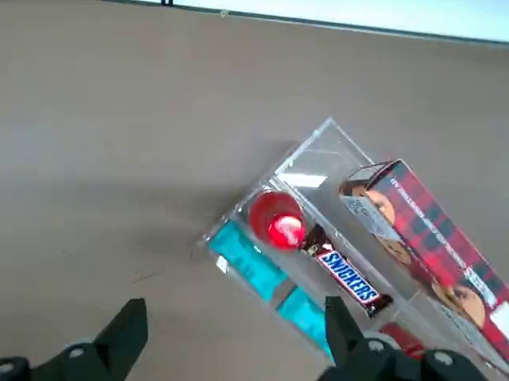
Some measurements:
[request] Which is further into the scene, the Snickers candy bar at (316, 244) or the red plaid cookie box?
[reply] the Snickers candy bar
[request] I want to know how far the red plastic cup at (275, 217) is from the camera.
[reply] 21.9 cm
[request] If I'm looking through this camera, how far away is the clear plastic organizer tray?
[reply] 47.9 cm
